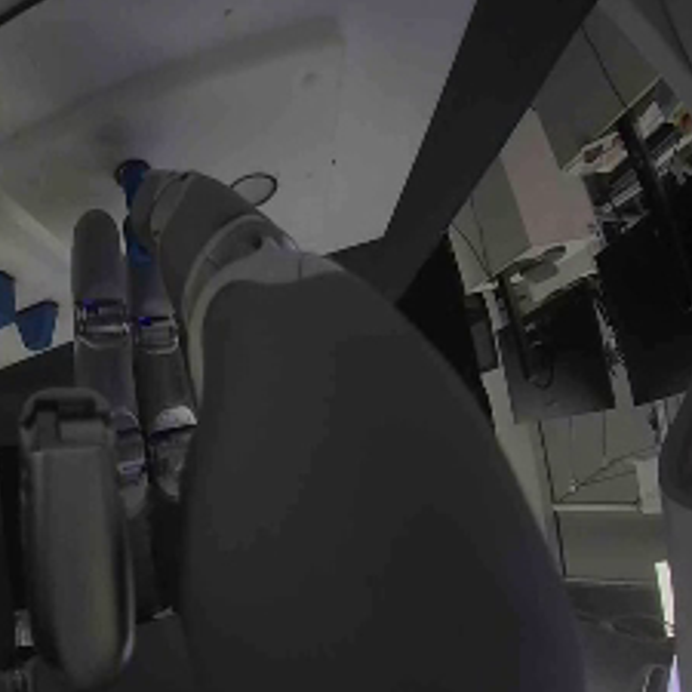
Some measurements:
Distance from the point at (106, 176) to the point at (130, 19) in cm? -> 4.9
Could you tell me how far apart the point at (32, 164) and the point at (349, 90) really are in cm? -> 10.9
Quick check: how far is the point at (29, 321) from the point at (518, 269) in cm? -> 172.3
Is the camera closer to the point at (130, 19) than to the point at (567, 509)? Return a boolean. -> true
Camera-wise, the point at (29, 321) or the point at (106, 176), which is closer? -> point at (106, 176)
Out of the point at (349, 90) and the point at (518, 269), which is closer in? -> point at (349, 90)
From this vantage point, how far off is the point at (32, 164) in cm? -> 9.7
